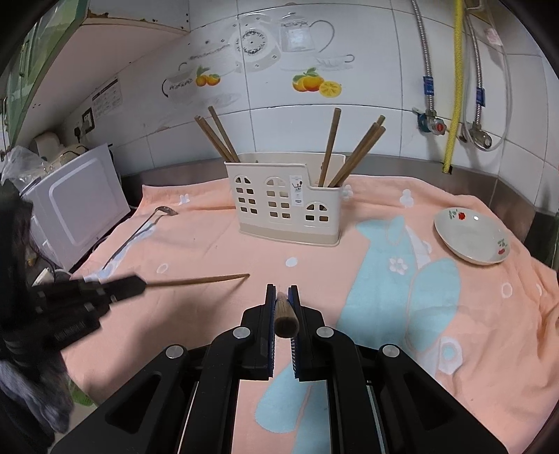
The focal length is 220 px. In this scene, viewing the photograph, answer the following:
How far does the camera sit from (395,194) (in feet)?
1.373

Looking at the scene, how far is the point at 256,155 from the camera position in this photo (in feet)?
1.236

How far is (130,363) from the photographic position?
0.198m

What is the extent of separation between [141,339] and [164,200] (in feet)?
1.425

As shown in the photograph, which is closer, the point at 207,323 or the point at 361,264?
the point at 207,323

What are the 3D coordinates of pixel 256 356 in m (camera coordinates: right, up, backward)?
(-0.007, -0.040, -0.065)

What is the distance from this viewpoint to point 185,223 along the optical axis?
468 mm

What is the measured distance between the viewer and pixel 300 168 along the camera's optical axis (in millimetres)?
292

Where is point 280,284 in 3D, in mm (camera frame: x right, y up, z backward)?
(2, -67, -304)

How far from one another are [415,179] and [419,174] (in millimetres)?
16

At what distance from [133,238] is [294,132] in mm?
439

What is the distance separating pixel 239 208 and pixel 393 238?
0.958ft

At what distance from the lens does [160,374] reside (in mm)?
47

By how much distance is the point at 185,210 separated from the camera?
1.677 feet

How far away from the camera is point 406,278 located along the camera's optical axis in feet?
0.917

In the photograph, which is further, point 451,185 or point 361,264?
point 451,185

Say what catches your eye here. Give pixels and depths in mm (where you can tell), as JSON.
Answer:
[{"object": "orange towel", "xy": [471, 314]}, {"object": "white appliance", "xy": [77, 209]}, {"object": "yellow hose", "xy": [458, 87]}, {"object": "cream utensil holder", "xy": [287, 206], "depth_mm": 339}, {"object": "metal ladle", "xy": [139, 230], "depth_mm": 443}, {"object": "white floral dish", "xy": [471, 238]}]
